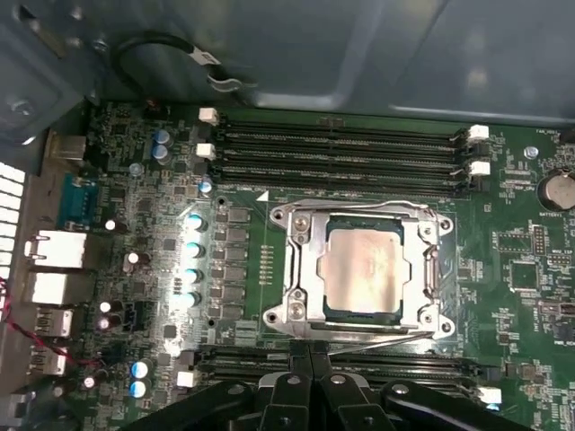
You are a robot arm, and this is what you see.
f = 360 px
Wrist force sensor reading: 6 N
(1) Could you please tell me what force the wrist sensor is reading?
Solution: The wrist force sensor is reading 6 N.
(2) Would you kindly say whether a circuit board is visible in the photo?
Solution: Yes, a circuit board is visible in the photo.
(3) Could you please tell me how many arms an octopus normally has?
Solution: An octopus normally has eight arms.
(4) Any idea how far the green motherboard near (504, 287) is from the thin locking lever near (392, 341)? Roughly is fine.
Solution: 71 mm
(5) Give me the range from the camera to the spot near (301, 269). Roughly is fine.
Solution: 190 mm
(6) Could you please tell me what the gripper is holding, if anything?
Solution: The gripper does not appear to be holding anything, as its dark fingers look closed together at the bottom of the view.
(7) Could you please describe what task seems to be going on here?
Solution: The robot seems to be working on the inside of a computer, possibly handling the processor or its socket.
